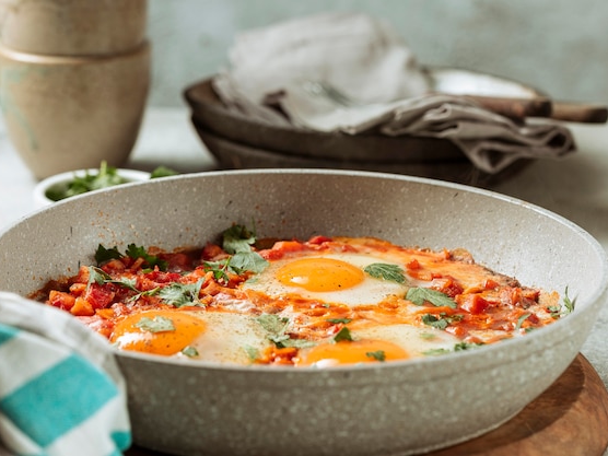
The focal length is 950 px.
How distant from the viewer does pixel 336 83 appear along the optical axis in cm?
410

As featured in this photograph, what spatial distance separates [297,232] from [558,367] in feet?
3.38

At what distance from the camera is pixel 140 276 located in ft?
7.36

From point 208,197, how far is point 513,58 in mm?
3046

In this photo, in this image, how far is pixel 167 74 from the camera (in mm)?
5241

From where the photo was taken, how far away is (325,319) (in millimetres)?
2009

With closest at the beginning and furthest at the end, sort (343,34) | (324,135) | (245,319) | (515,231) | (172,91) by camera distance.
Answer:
1. (245,319)
2. (515,231)
3. (324,135)
4. (343,34)
5. (172,91)

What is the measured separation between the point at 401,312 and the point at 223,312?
388 mm

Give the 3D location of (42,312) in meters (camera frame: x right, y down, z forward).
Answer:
(-0.40, 0.13, 1.46)

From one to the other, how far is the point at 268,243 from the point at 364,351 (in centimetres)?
77

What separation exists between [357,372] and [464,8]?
3886 millimetres

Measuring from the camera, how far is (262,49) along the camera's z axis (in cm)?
414

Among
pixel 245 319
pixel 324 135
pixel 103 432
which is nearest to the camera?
pixel 103 432

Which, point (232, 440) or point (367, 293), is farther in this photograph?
point (367, 293)

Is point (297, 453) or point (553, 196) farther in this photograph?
point (553, 196)

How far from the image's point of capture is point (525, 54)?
5.07m

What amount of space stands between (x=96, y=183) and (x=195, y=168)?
83 cm

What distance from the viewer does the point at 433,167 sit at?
3360 millimetres

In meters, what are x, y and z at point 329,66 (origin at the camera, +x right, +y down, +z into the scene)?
(0.11, -0.70, 4.13)

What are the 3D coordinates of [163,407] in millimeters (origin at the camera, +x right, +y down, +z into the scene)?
(-219, 280, 1488)

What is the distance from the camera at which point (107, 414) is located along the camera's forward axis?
55.2 inches

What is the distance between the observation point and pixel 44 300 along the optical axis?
6.94ft

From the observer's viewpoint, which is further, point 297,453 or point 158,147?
point 158,147
